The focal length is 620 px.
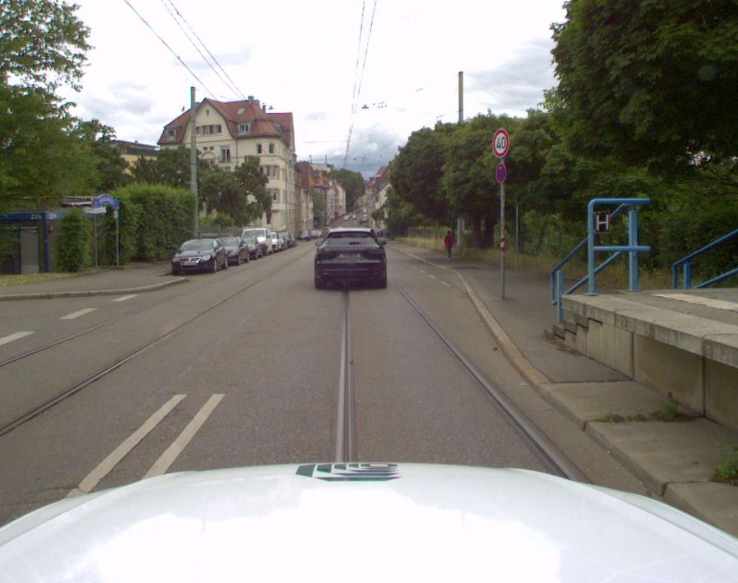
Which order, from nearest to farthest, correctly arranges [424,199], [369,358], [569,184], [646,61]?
[369,358] → [646,61] → [569,184] → [424,199]

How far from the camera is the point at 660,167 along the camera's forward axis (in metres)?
12.2

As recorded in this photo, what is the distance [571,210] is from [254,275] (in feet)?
36.9

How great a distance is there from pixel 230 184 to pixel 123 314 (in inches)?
1849

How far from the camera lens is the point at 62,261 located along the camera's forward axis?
2131cm

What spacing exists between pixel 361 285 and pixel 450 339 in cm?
900

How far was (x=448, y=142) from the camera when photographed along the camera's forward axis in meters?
29.5

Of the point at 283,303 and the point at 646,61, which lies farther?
the point at 283,303

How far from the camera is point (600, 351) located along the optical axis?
7.02 meters

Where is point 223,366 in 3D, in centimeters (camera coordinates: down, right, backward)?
(86, -175, -740)

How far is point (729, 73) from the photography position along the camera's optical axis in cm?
877

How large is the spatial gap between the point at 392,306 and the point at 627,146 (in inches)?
214

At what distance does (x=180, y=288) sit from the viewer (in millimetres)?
17694

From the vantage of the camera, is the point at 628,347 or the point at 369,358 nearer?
the point at 628,347

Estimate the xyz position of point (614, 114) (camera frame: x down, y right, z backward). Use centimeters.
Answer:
(-281, 389, -987)

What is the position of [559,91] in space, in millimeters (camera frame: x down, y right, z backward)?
(-3438, 3277, -10638)

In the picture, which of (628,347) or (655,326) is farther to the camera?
(628,347)

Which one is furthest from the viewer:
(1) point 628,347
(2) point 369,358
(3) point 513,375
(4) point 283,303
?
(4) point 283,303

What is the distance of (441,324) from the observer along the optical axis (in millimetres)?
10722

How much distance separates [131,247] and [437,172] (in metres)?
14.7

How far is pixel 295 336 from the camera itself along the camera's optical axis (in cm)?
940

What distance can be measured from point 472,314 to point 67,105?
1531cm

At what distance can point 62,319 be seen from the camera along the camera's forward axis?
37.3 ft
